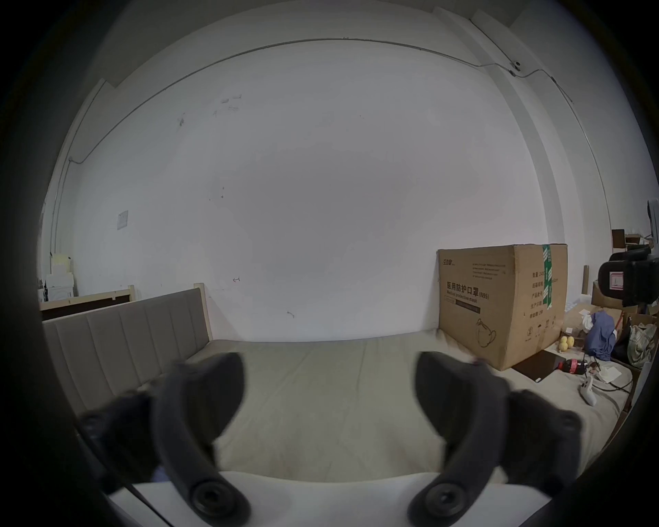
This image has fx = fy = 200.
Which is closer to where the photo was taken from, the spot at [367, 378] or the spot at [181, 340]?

spot at [367, 378]

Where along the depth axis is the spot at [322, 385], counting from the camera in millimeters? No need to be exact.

648

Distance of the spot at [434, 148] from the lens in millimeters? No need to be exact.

1057

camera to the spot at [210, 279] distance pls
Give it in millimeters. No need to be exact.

1124

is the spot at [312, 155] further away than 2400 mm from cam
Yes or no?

No.

